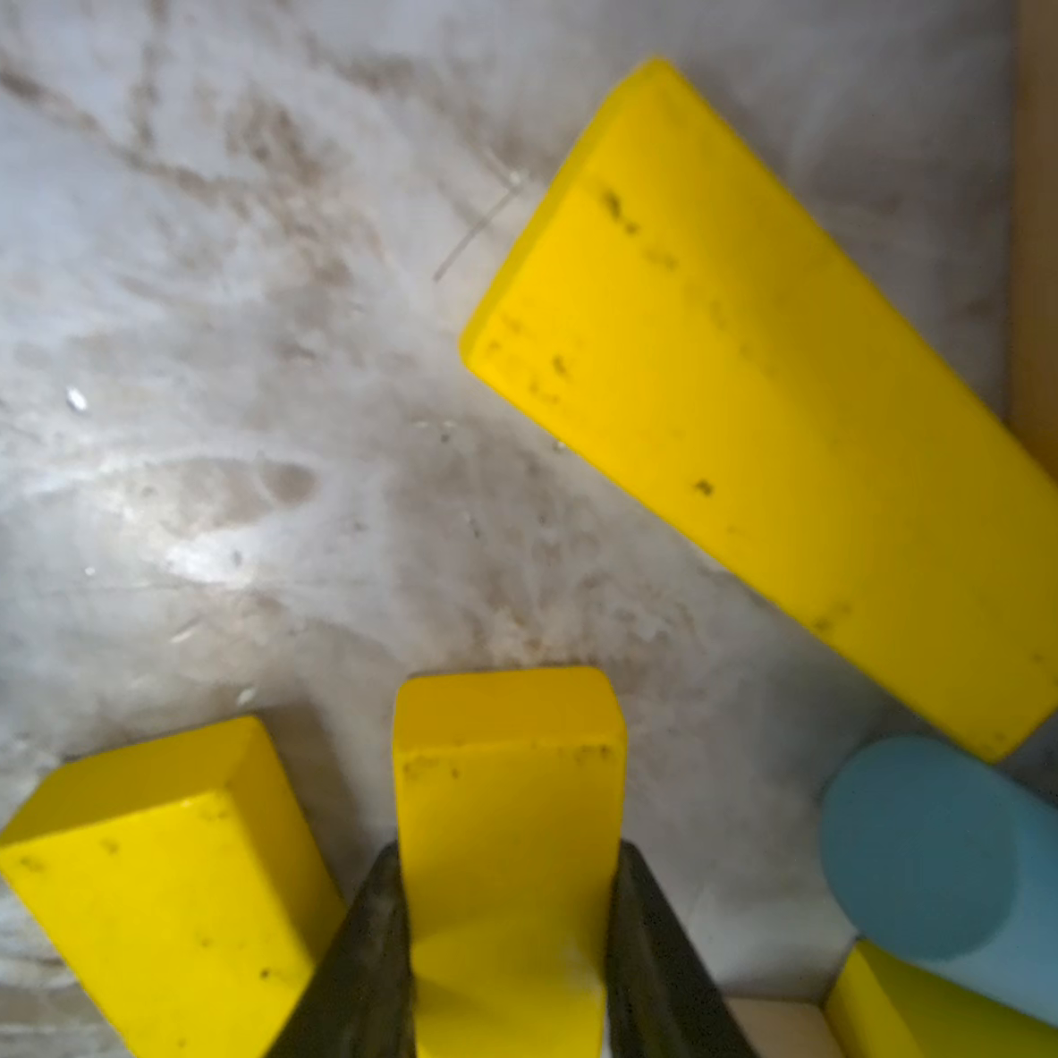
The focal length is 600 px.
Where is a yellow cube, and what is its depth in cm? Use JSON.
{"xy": [508, 743], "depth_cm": 7.4}
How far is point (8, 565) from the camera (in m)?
0.07
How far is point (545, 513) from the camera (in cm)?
7.9
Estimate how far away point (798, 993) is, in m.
0.12
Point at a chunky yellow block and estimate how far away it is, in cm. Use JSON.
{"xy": [681, 325], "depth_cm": 5.8}
